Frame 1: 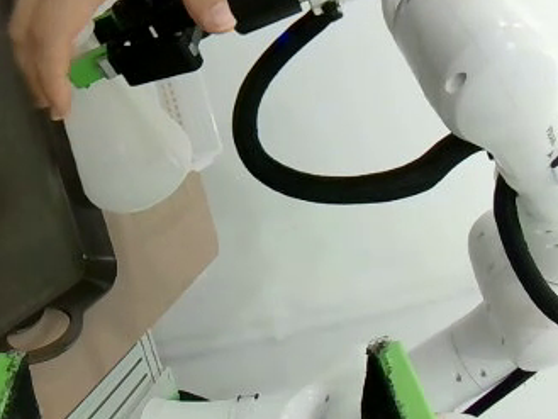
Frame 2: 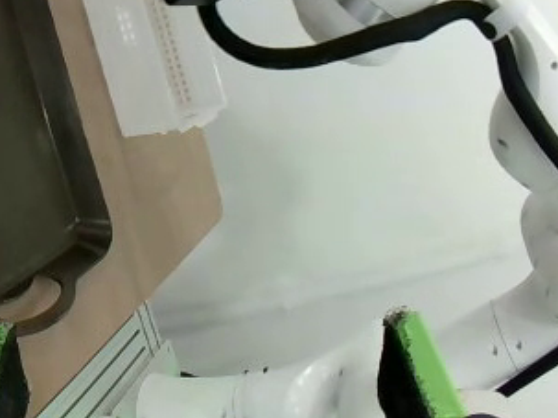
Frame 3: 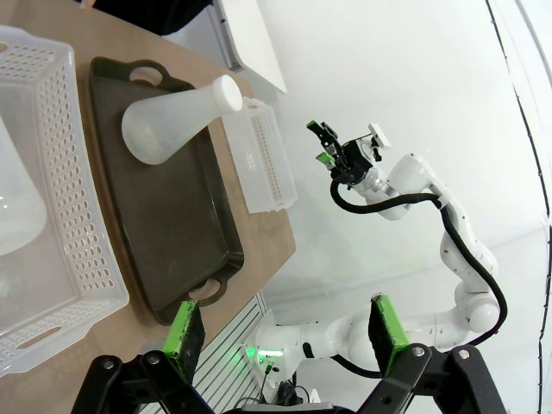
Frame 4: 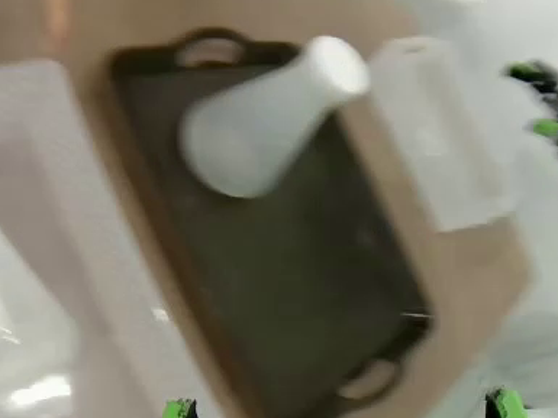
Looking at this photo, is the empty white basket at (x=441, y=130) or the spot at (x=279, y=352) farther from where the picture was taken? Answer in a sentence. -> Out of the empty white basket at (x=441, y=130) and the spot at (x=279, y=352), the one further from the camera is the empty white basket at (x=441, y=130).
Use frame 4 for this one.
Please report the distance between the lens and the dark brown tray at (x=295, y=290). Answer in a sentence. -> The depth at the dark brown tray at (x=295, y=290) is 514 mm.
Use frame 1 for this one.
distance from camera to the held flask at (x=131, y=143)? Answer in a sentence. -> The distance between the lens and the held flask at (x=131, y=143) is 457 mm.
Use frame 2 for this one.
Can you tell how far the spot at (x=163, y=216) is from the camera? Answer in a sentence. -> The range from the camera to the spot at (x=163, y=216) is 832 mm.
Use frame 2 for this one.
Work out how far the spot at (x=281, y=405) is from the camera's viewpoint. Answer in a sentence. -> The spot at (x=281, y=405) is at a depth of 943 mm.
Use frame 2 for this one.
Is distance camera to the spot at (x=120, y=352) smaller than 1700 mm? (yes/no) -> Yes.
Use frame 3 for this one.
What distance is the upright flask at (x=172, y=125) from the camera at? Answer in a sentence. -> The estimated depth of the upright flask at (x=172, y=125) from the camera is 400 mm.
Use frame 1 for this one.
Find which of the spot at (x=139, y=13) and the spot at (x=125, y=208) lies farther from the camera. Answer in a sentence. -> Of the spot at (x=139, y=13) and the spot at (x=125, y=208), the one farther from the camera is the spot at (x=125, y=208).
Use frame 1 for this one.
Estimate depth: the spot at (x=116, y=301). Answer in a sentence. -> Relative to the camera, the spot at (x=116, y=301) sits at a depth of 662 mm.
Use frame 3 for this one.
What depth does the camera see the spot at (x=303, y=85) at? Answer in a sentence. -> The spot at (x=303, y=85) is at a depth of 1610 mm.
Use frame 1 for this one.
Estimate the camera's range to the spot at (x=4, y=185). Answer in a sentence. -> The distance between the lens and the spot at (x=4, y=185) is 489 mm.
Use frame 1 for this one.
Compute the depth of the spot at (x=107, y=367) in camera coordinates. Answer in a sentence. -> The estimated depth of the spot at (x=107, y=367) from the camera is 602 mm.
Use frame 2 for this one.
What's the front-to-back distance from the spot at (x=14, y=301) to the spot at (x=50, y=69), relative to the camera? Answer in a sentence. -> Taking the spot at (x=14, y=301) as the reference, the spot at (x=50, y=69) is farther away by 92 mm.
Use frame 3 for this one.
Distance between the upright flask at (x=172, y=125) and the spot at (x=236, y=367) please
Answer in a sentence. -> The spot at (x=236, y=367) lies at a distance from the upright flask at (x=172, y=125) of about 696 mm.
